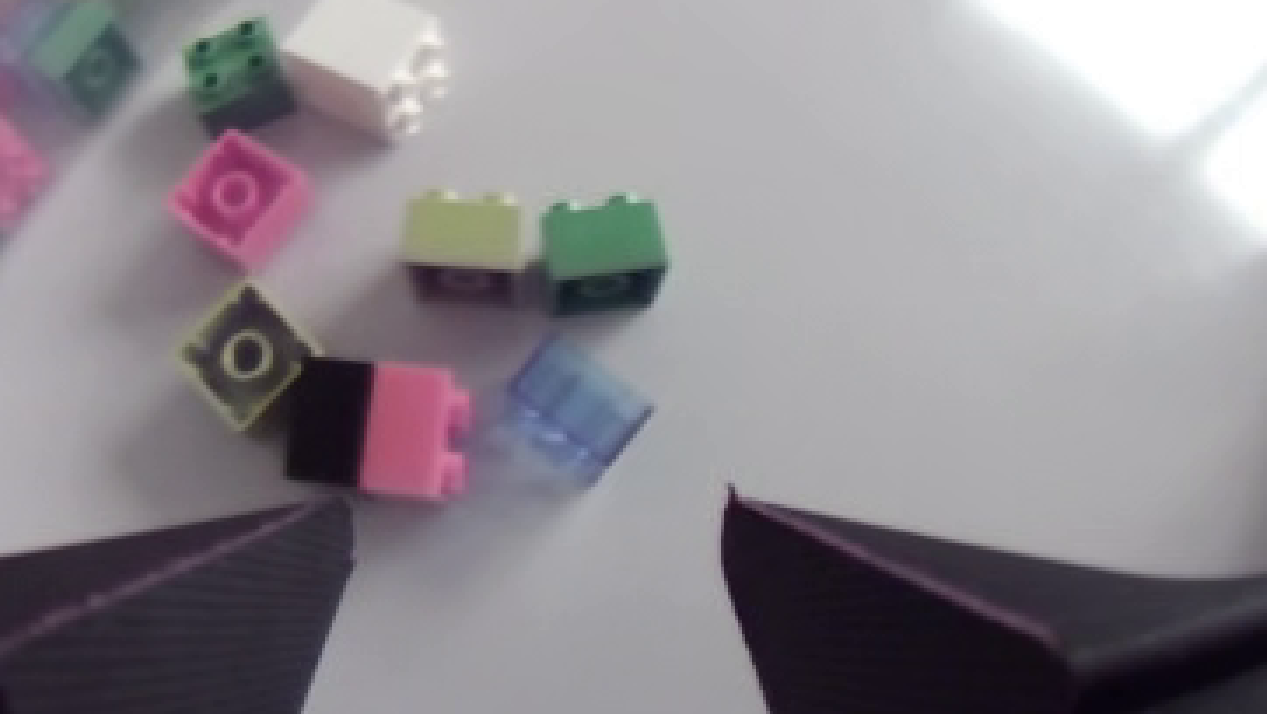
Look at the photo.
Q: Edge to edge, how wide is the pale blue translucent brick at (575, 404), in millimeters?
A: 31 mm
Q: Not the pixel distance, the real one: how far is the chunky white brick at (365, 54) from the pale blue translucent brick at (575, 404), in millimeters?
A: 122 mm
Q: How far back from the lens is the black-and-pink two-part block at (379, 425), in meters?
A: 0.188 m
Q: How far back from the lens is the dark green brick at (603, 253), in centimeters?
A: 20.4 cm
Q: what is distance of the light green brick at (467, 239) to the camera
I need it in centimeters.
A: 20.4 cm
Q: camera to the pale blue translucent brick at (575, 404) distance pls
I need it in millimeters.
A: 190 mm
